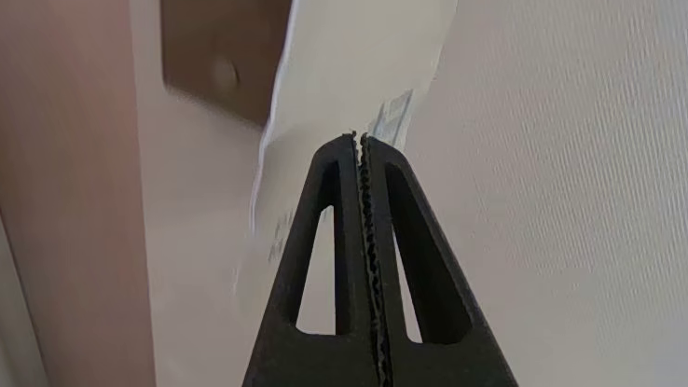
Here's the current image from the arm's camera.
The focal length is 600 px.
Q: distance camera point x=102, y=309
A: 70.4 centimeters
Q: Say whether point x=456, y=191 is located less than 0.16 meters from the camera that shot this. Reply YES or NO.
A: NO
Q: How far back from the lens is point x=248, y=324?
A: 38.2 centimeters
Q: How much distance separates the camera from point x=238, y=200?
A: 32.0 centimeters
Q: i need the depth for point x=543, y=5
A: 20.1 centimeters
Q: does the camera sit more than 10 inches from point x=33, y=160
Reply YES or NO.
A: YES
